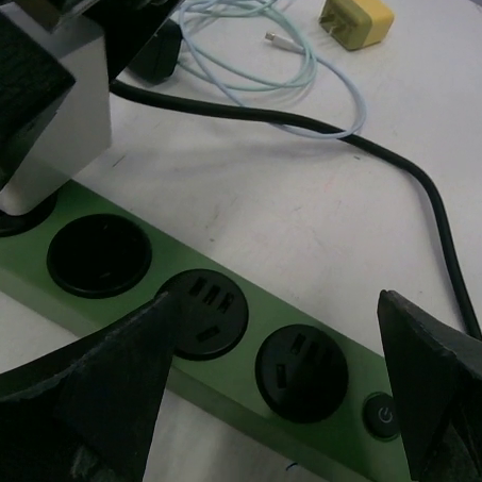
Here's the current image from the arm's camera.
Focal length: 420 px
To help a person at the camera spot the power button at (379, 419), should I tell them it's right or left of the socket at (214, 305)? right
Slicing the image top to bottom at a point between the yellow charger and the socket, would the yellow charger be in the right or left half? right
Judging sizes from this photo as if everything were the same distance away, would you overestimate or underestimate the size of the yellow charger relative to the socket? underestimate
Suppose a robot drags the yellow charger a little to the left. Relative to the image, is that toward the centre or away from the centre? toward the centre
